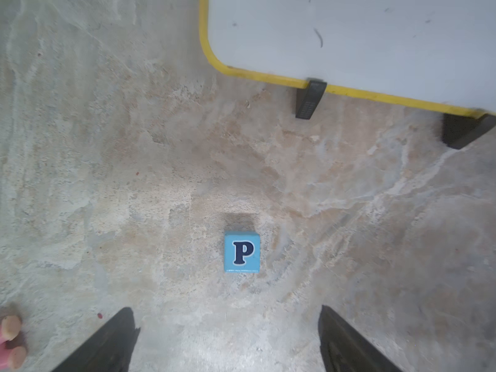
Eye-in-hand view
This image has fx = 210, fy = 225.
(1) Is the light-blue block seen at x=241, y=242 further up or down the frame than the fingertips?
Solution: up
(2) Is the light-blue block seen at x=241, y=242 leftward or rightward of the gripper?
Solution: right
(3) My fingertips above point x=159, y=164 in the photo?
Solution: no
